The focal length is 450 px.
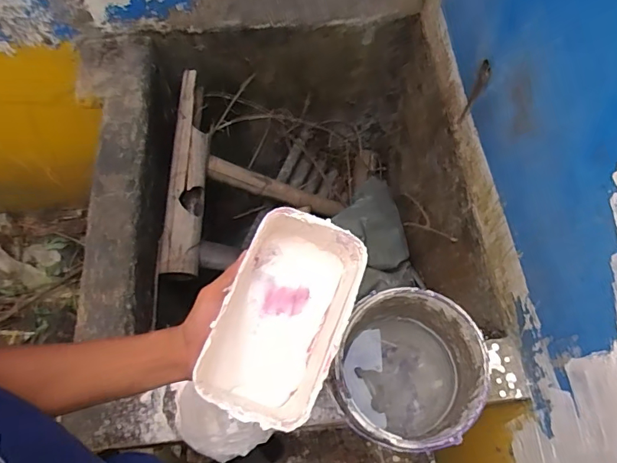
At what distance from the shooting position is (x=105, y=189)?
0.900 m

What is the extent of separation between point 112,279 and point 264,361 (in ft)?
1.425

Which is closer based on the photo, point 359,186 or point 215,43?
point 215,43

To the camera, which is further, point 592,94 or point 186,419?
point 186,419

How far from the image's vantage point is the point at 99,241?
848 millimetres

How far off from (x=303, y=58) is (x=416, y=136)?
40.6 centimetres

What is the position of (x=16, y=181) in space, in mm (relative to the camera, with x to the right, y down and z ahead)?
(-961, -165, 1550)

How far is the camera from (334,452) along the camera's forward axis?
4.355 ft

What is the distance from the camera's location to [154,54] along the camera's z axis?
110.0 centimetres

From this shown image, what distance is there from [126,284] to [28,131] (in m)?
0.853

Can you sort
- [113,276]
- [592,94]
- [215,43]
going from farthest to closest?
1. [215,43]
2. [113,276]
3. [592,94]

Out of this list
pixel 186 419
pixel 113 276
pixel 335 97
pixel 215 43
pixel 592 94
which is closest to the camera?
pixel 592 94

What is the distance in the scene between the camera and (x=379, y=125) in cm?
154.1

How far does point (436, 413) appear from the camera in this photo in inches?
26.76

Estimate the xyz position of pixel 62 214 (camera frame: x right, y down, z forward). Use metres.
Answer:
(-0.902, -0.062, 1.722)

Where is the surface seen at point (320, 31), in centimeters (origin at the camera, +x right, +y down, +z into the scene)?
(3.0, -48.4, 110.1)

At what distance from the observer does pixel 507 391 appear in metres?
0.708

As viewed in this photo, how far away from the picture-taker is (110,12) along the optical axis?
1002 mm

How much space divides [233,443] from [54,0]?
0.930 metres

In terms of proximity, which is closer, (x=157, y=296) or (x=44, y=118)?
(x=157, y=296)

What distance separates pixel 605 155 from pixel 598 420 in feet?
1.035

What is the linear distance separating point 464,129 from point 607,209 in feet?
1.443

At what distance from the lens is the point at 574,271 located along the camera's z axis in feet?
1.803
